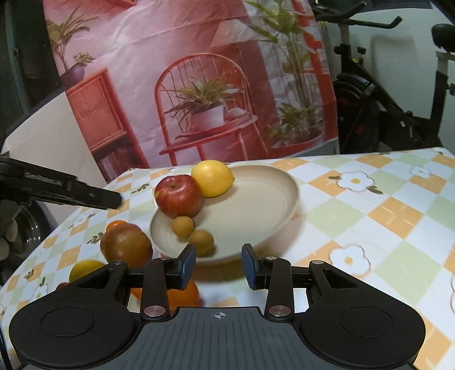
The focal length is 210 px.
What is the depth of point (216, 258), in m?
0.192
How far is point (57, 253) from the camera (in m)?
0.344
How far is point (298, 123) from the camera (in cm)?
98.7
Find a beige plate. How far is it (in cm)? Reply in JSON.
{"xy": [261, 201], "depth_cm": 28.3}
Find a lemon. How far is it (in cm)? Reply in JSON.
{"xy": [213, 176], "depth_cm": 30.7}
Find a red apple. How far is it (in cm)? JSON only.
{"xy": [179, 195], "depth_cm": 26.7}
